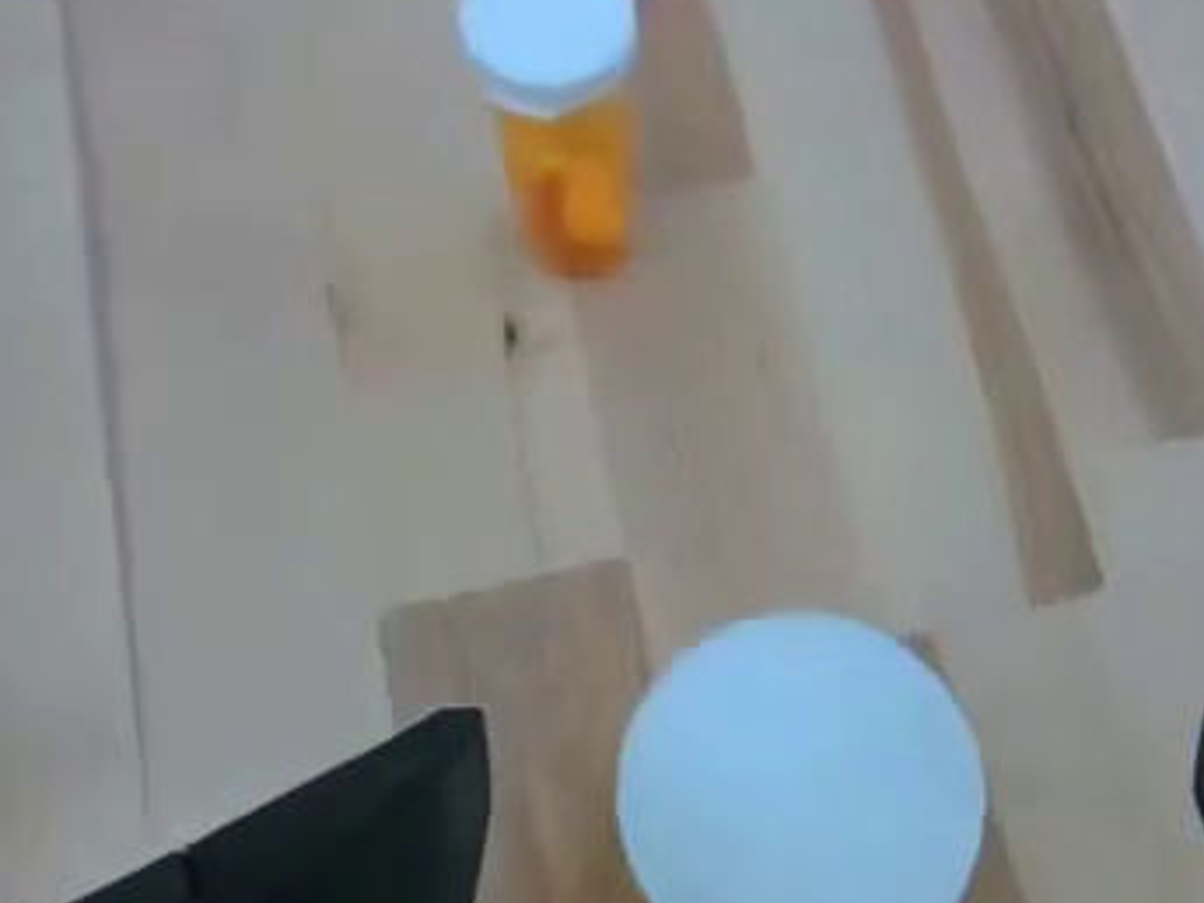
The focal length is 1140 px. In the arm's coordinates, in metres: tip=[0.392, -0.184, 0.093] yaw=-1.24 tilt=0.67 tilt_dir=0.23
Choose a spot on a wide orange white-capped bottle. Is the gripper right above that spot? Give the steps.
Wide orange white-capped bottle: at (799, 799)
Where the gripper would land: (805, 794)
Offset right in the image ≈ 0.000 m
Offset up in the image ≈ -0.001 m
Image right, in the arm's axes = (cos(yaw), sin(yaw)) = (cos(-1.24), sin(-1.24)) = (0.325, -0.946)
Image up, in the arm's axes = (-sin(yaw), cos(yaw)) = (0.946, 0.325)
Move = offset right · image right + offset up · image up = 0.000 · (0.325, -0.946) + (-0.001) · (0.946, 0.325) = (-0.001, 0.000) m
Target = tip + move = (0.392, -0.184) + (-0.001, 0.000) = (0.391, -0.184) m
Length of the move = √((-0.001)² + 0.000²) = 0.001 m
Lined up (within 0.02 m)? 0.001 < 0.02, so yes
